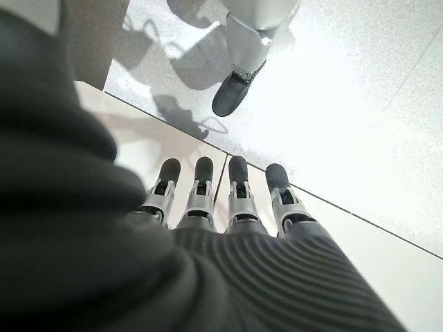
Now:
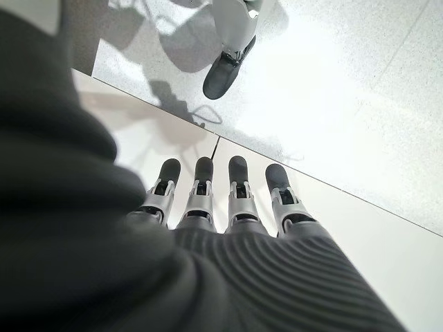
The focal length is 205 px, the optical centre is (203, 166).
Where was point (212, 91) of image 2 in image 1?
[221, 108]
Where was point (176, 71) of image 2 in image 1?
[186, 88]
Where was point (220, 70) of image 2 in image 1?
[230, 88]
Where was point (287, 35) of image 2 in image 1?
[297, 56]
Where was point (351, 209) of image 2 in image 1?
[363, 235]
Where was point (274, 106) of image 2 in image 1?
[283, 125]
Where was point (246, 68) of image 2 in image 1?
[256, 87]
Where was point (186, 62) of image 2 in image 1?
[196, 80]
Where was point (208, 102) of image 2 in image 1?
[216, 117]
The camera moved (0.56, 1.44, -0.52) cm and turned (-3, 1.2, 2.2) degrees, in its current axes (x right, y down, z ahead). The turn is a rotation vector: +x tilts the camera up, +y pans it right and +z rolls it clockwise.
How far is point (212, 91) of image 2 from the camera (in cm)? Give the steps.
Match in image 1: (221, 108)
Lens distortion: small
With the camera's turn undone = (221, 108) rotated by (3, -1.2, -2.2) degrees = (214, 96)
Shift in y = 96 − 91 = 5 px, too small to triangulate
Estimated depth ≈ 54.1 cm
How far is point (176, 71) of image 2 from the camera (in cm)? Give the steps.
Match in image 1: (186, 88)
Lens distortion: small
With the camera's turn undone = (186, 88) rotated by (3, -1.2, -2.2) degrees = (178, 76)
Shift in y = 76 − 71 = 5 px, too small to triangulate
Estimated depth ≈ 55.0 cm
